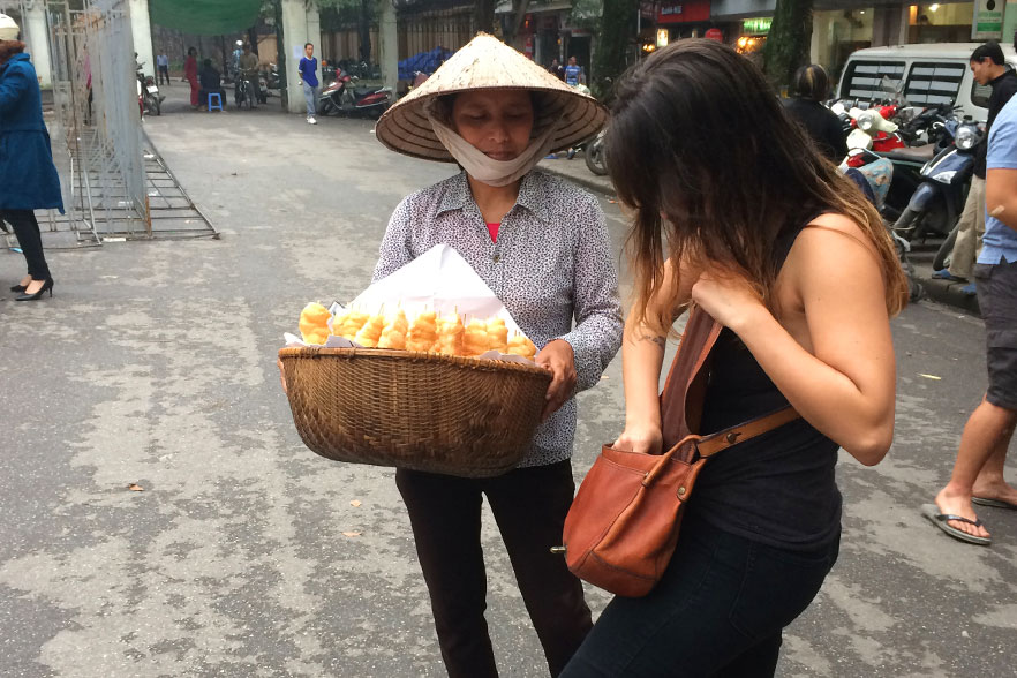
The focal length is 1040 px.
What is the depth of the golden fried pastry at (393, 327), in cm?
199.7
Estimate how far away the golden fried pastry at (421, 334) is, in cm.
200.8
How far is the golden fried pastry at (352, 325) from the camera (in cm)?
210.9
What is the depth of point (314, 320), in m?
2.18
